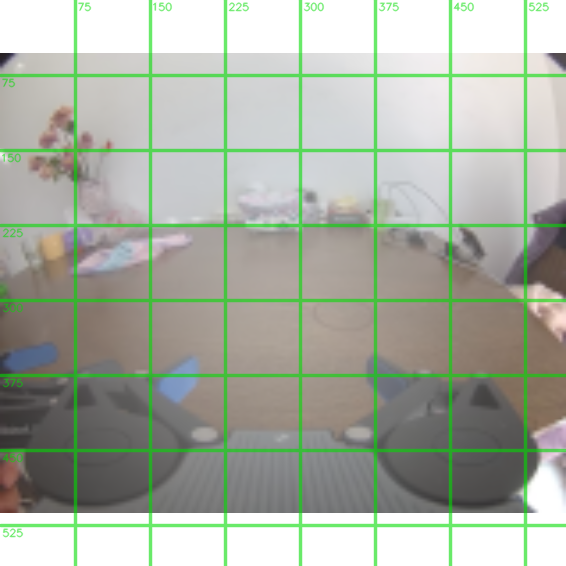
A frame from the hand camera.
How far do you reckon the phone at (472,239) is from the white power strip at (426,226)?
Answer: About 23.4 cm.
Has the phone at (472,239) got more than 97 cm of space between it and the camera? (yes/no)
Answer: No.
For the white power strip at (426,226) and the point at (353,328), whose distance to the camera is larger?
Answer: The white power strip at (426,226).
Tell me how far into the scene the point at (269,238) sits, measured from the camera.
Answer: About 63.3 cm.
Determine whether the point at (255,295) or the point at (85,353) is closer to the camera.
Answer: The point at (85,353).
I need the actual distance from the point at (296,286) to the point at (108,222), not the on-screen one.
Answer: About 82.0 cm.
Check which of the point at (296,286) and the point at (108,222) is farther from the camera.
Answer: The point at (108,222).
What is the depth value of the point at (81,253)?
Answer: About 65.5 cm.
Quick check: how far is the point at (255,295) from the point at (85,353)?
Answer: About 24.8 cm.
